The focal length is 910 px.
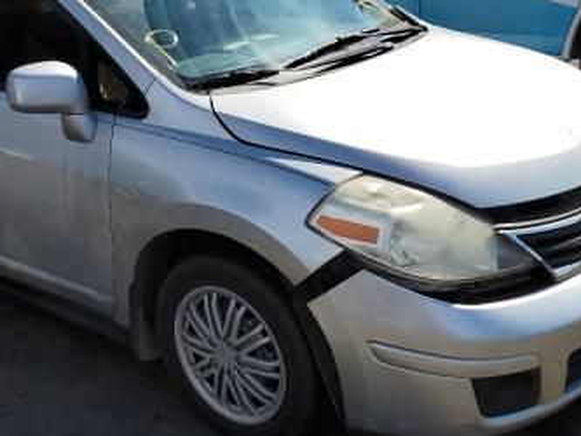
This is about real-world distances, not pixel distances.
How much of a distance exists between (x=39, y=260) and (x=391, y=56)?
1.56m

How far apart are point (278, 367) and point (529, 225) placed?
88 centimetres

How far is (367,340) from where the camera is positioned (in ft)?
8.64

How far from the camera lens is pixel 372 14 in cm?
396

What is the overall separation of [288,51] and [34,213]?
3.74 ft

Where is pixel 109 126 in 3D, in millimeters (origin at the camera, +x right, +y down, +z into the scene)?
(-625, -316, 3086)

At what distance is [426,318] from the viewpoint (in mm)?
2552

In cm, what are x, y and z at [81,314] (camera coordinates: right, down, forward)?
(-79, 37, 341)

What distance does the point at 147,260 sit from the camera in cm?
309

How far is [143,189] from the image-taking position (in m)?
2.98

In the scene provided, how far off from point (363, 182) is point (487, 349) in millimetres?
570

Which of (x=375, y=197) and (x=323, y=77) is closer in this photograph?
(x=375, y=197)

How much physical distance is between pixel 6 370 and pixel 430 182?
2002 millimetres

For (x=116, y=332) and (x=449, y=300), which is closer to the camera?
(x=449, y=300)

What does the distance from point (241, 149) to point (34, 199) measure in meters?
0.99

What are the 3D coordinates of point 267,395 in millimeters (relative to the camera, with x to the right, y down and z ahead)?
(-76, 572, 2979)

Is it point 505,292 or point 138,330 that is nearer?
point 505,292

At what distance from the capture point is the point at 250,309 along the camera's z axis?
113 inches

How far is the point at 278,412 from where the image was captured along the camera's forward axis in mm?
2947

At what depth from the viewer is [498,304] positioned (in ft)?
8.53

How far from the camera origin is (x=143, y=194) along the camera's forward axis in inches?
117
